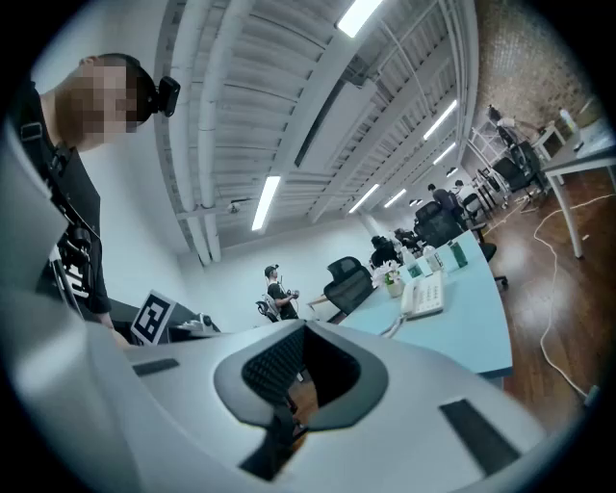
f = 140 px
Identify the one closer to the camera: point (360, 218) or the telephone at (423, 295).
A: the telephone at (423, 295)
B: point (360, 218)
A
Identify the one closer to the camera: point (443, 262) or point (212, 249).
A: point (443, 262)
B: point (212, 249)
A
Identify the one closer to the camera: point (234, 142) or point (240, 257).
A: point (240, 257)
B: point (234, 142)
B
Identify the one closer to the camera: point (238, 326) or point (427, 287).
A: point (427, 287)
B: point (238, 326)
A
